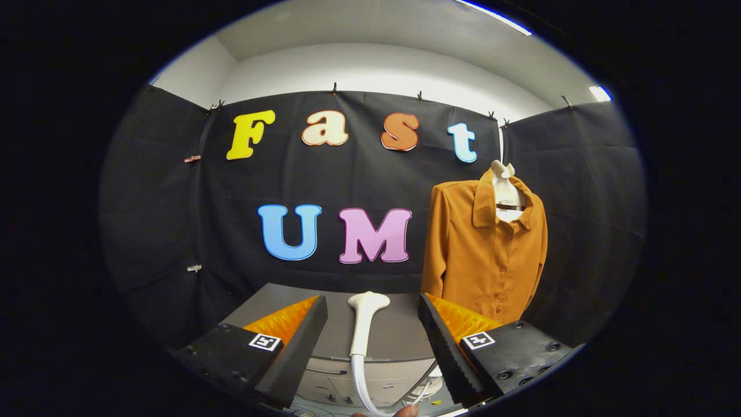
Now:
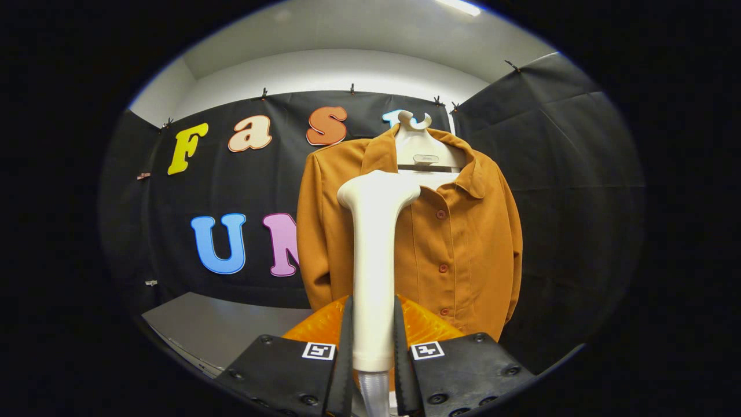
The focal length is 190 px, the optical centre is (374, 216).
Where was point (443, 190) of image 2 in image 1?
[512, 223]
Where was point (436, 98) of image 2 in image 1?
[491, 113]
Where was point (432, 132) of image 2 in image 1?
[510, 179]
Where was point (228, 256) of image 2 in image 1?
[298, 244]
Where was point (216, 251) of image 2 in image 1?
[285, 239]
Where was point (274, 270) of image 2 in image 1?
[343, 257]
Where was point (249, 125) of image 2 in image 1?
[323, 119]
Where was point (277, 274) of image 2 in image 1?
[344, 262]
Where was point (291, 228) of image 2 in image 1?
[366, 222]
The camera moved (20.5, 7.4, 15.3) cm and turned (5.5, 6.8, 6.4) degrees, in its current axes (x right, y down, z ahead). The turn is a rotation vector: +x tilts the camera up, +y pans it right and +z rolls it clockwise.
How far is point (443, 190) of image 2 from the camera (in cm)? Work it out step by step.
Match in image 1: (512, 223)
Lens distortion: too large to triangulate
Depth by eye ≈ 28.7 cm
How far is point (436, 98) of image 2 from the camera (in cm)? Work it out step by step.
Match in image 1: (491, 113)
Lens distortion: too large to triangulate
Depth by eye ≈ 103.3 cm
